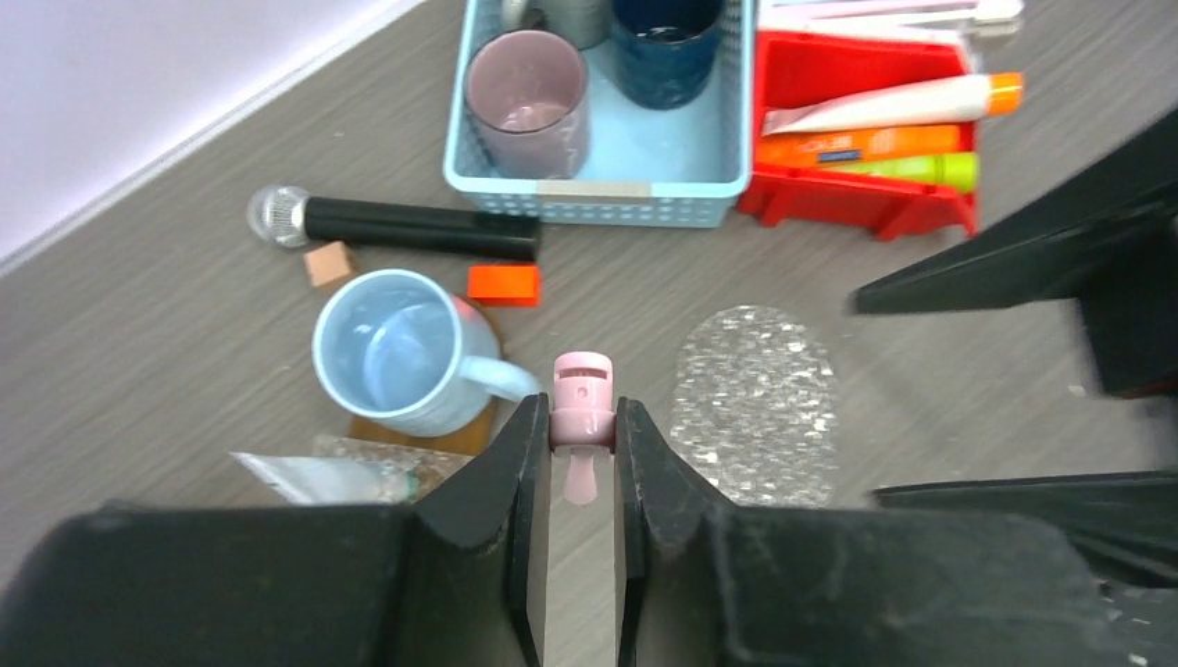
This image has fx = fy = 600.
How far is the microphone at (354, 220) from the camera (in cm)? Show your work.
Actual span ≈ 22.8 cm
Endpoints: (247, 213), (540, 234)
Span in pixels = √((540 − 247)² + (234 − 213)²) = 294 px
Distance = focal length × actual span / span in pixels = 600 × 22.8 / 294 = 46.5 cm
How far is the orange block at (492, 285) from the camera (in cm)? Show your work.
Actual span ≈ 5.4 cm
Endpoints: (468, 285), (539, 285)
Span in pixels = 539 − 468 = 71 px
Distance = focal length × actual span / span in pixels = 600 × 5.4 / 71 = 45.6 cm
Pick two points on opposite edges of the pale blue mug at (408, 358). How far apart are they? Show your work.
Actual span ≈ 11.7 cm
Endpoints: (347, 285), (464, 424)
Span in pixels = √((464 − 347)² + (424 − 285)²) = 182 px
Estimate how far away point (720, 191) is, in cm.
39.8
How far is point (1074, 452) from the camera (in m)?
0.421
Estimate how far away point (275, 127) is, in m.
0.533
